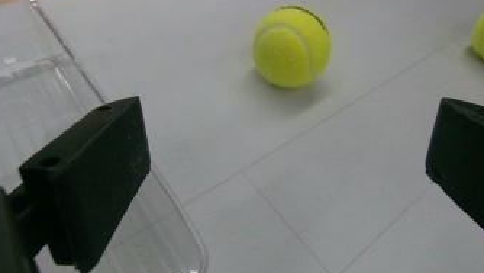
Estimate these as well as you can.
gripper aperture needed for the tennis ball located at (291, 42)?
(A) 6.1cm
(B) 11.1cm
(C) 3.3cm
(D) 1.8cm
A
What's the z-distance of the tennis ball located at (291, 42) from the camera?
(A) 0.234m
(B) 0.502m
A
